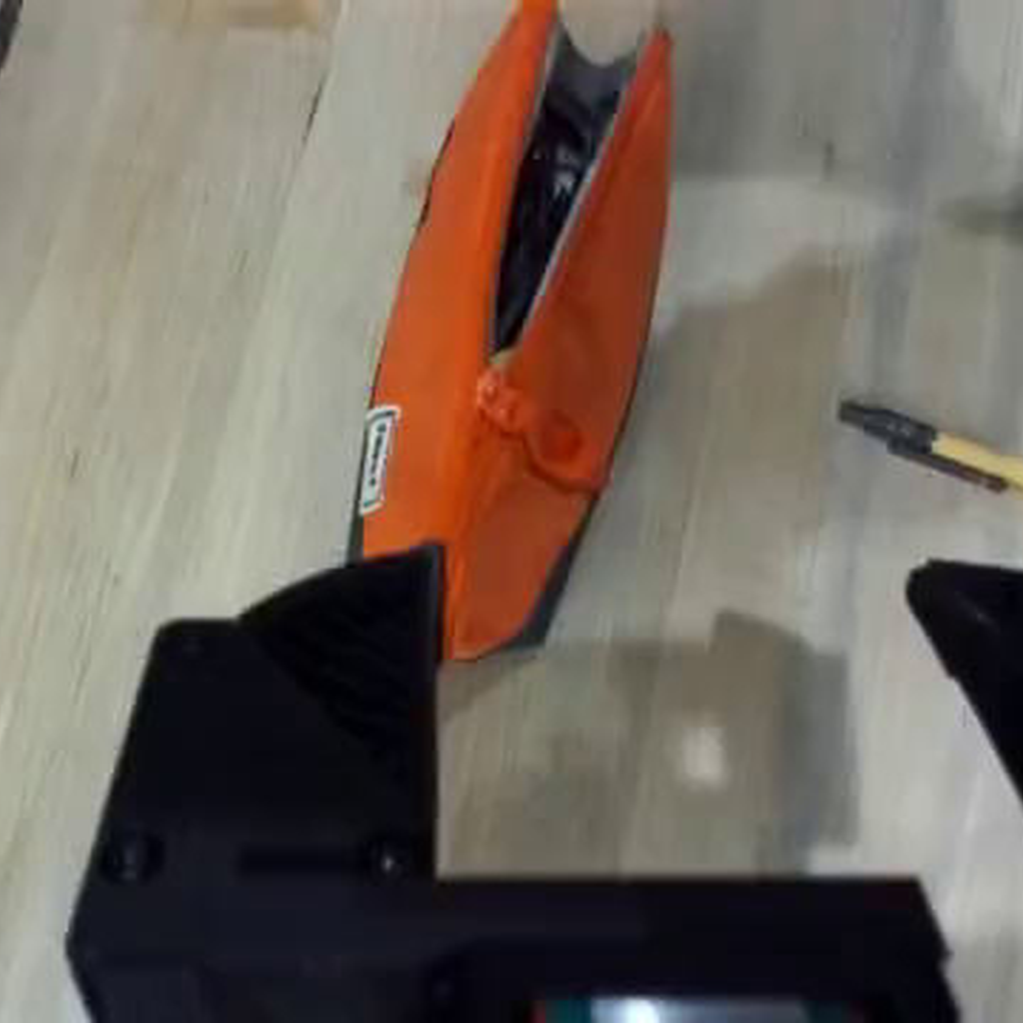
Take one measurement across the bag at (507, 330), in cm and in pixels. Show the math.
Real span ≈ 8.6 cm
Edges: (393, 302), (638, 364)
Apparent span = √((638 − 393)² + (364 − 302)²) = 253 px
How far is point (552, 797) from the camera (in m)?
0.38
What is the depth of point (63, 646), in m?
0.40
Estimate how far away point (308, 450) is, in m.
0.41
